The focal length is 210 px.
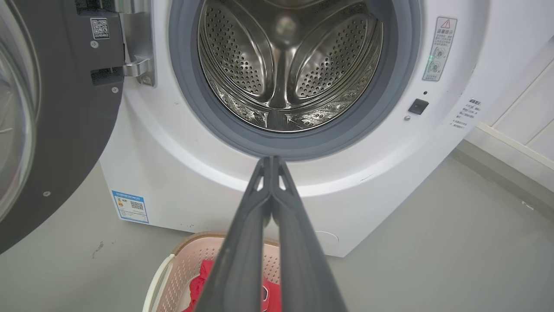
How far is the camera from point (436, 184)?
104.2 centimetres

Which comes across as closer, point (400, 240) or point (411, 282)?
point (411, 282)

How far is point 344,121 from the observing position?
38.5 centimetres

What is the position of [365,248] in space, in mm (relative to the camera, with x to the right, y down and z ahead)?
(281, 308, 663)

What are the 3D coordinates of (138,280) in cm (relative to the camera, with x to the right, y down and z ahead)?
(-29.6, 28.1, 44.8)

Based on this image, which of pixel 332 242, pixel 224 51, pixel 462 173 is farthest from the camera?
pixel 462 173

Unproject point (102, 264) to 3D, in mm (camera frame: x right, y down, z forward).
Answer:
(-380, 251, 451)

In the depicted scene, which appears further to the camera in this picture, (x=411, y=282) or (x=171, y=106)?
(x=411, y=282)

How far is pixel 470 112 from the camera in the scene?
304 millimetres

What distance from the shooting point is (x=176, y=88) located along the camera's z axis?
1.051 ft

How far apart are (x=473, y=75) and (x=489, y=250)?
0.91 metres

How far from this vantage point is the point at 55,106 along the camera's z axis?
0.695 ft

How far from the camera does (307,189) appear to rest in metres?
0.43

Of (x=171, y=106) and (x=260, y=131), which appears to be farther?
(x=260, y=131)

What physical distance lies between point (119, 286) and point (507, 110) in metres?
2.05

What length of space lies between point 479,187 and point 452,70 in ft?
4.11

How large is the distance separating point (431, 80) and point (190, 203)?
48.6cm

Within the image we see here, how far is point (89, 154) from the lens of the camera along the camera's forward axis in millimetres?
273

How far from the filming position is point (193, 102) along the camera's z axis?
331mm

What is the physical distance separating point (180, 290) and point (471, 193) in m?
1.36

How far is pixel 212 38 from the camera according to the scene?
63.0 centimetres

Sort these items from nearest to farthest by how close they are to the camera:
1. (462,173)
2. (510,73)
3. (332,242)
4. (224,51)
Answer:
1. (510,73)
2. (332,242)
3. (224,51)
4. (462,173)

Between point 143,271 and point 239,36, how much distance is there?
651mm
